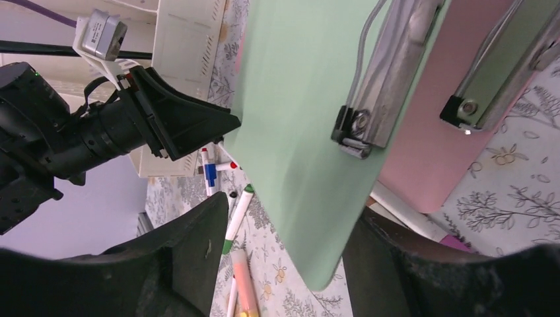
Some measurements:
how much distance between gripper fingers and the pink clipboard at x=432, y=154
I'd put it at 11cm.

